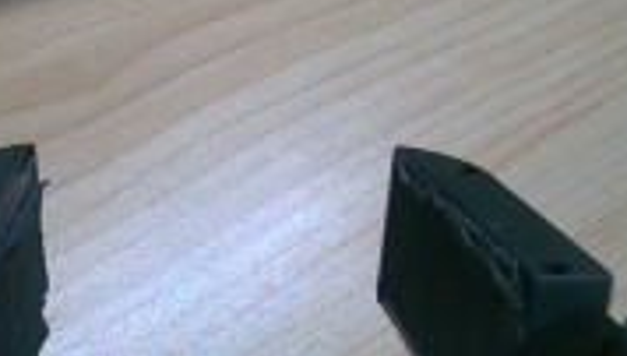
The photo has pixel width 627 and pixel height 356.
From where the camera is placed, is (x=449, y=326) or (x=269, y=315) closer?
(x=449, y=326)

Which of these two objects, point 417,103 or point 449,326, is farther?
point 417,103

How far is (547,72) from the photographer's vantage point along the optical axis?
0.795 ft

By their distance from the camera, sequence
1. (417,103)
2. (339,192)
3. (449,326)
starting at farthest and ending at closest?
(417,103), (339,192), (449,326)

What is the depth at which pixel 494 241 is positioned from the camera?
89mm

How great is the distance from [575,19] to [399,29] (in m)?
0.065

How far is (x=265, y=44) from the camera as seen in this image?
0.687 feet

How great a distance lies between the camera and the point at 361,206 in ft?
0.619

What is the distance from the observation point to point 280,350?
15.9 cm

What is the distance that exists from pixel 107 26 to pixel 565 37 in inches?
5.60

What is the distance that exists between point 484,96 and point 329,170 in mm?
59

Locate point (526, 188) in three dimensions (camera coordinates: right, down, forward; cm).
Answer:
(5.3, 0.3, 21.1)

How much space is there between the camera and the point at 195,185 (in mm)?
175

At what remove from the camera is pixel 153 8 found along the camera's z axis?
0.202 meters

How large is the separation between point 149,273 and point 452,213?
8.2 cm

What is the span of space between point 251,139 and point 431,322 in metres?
0.096

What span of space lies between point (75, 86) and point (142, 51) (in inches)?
0.86

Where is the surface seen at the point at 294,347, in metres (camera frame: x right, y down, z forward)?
(-0.005, 0.036, 0.161)

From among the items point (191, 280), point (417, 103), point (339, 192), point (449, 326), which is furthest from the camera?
point (417, 103)

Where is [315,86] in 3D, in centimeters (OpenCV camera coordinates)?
(-0.1, -2.4, 20.7)

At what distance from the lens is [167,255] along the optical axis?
16.2 centimetres

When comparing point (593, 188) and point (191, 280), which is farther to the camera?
point (593, 188)

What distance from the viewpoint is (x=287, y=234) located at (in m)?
0.177
